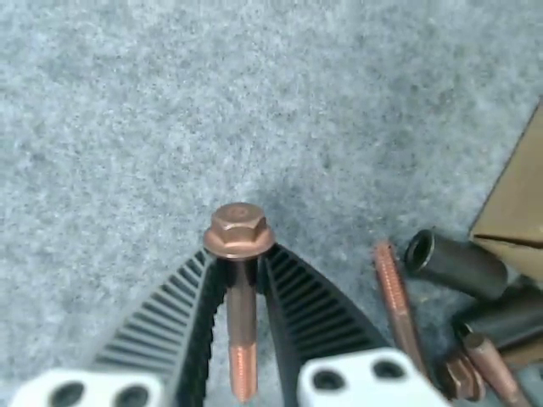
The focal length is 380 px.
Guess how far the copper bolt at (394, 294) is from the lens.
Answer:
14.5 centimetres
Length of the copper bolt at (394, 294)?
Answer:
4.5 centimetres
